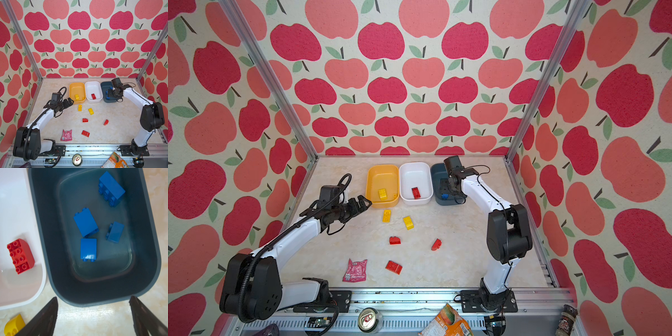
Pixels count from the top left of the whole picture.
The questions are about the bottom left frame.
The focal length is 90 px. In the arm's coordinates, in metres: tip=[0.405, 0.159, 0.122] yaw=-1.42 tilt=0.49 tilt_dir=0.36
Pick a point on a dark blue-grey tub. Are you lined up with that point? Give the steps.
Dark blue-grey tub: at (147, 241)
Spot straight below the gripper: (98, 274)
Error right in the image: about 0.078 m
Error up in the image: about 0.061 m
Image right, in the arm's axes = (cos(yaw), sin(yaw)) = (cos(-1.42), sin(-1.42)) = (0.150, -0.989)
Image up, in the arm's axes = (-sin(yaw), cos(yaw)) = (0.989, 0.150)
Move = error right * image right + error up * image up = 0.078 * (0.150, -0.989) + 0.061 * (0.989, 0.150) = (0.072, -0.068) m
Target = tip + move = (0.405, 0.159) + (0.072, -0.068) = (0.477, 0.091) m
Length of the move = sqrt(0.072^2 + (-0.068)^2) = 0.099 m
Lined up (within 0.02 m)? 0.099 >= 0.02, so no
